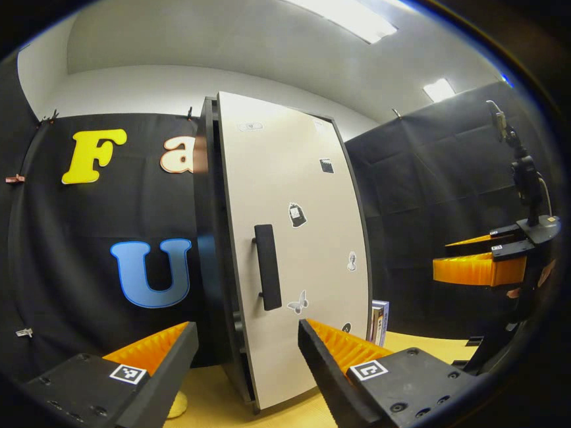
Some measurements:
What's the z-distance of the spot at pixel (182, 72) from the camera? Report lengths in centimeters. Don't use digits.
=> one hundred eight centimetres
What's the z-distance of the spot at pixel (363, 156) from the camera? Report lengths in centimeters. Don't use digits.
=> one hundred forty-two centimetres
What's the z-distance of the spot at pixel (148, 373) from the camera? Report lengths in centimeters. Don't use digits.
=> six centimetres
What's the z-distance of the spot at pixel (155, 79) from the camera? Report lengths in centimeters. Don't use digits.
=> ninety-three centimetres
What's the z-distance of the spot at pixel (269, 205) from the camera? Report lengths in centimeters. Don't use digits.
=> thirty-eight centimetres
What's the z-distance of the spot at pixel (310, 81) from the camera? Report lengths in centimeters. Don't use digits.
=> one hundred seventy centimetres
How far into the scene is the spot at pixel (135, 253), counting from the camera? Report lengths in centimeters. Don't use digits.
=> sixty-three centimetres
